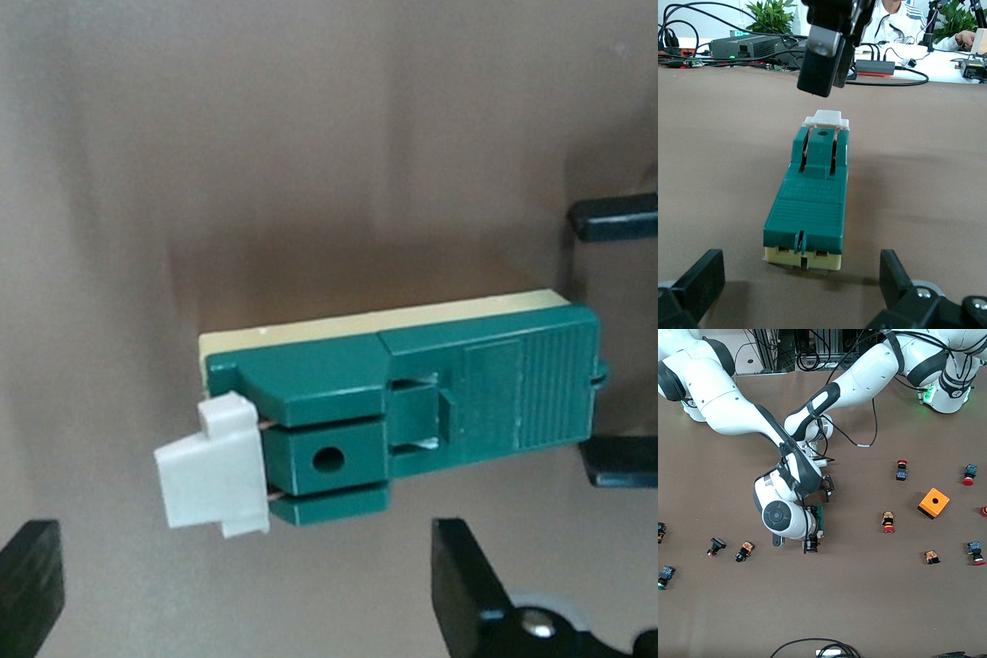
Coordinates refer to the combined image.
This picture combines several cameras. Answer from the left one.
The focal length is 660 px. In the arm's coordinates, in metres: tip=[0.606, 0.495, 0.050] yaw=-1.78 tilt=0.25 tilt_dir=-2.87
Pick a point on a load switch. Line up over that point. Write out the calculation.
Load switch: pixel (405, 412)
Going straight down, the gripper lands at: (244, 518)
Offset right in the picture ≈ 0.048 m
Offset up in the picture ≈ 0.017 m
Picture right, in the arm's axes = (cos(yaw), sin(yaw)) = (cos(-1.78), sin(-1.78)) = (-0.208, -0.978)
Picture up, in the arm's axes = (-sin(yaw), cos(yaw)) = (0.978, -0.208)
Move = offset right · picture right + offset up · picture up = 0.048 · (-0.208, -0.978) + 0.017 · (0.978, -0.208) = (0.007, -0.050) m
New position = tip + move = (0.606, 0.495) + (0.007, -0.050) = (0.613, 0.445) m
Distance to move = √(0.007² + (-0.050)²) = 0.050 m
Lined up already (within 0.02 m)? 0.050 ≥ 0.02, so no
